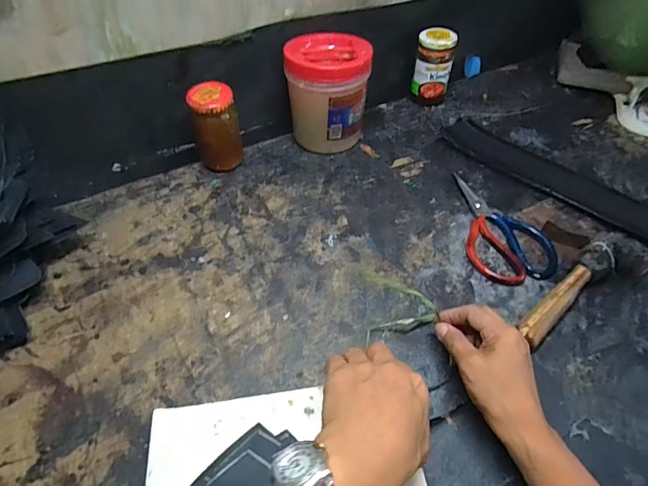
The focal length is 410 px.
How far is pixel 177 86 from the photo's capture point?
0.570 m

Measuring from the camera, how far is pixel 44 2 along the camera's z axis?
451 millimetres

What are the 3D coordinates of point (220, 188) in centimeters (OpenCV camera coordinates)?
(-14.9, -7.8, 58.5)

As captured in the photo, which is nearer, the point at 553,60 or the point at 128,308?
the point at 128,308

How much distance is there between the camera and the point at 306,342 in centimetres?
43.0

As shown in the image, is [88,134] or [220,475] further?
[88,134]

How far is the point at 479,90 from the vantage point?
748 millimetres

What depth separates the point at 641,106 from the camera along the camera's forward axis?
0.694 m

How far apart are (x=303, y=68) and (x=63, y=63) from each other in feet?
0.962

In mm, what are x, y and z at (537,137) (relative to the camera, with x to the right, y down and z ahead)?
(347, -172, 664)

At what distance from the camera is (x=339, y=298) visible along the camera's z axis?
18.32 inches

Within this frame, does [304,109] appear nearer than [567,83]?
Yes

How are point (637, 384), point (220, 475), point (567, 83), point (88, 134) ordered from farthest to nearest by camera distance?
point (567, 83), point (88, 134), point (637, 384), point (220, 475)

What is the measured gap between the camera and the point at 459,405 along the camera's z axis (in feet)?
1.260

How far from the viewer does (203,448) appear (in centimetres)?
34.3

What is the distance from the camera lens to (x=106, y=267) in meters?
0.495

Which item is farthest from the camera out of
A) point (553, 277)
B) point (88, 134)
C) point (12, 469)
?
point (88, 134)

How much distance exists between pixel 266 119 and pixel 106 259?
1.070 ft

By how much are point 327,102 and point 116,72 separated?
28.1 centimetres

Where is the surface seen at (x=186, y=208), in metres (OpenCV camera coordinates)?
(-0.188, -0.047, 0.559)

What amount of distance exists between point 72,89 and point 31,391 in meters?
0.370

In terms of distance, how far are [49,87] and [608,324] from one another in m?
0.718

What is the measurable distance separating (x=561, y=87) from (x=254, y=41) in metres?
0.566
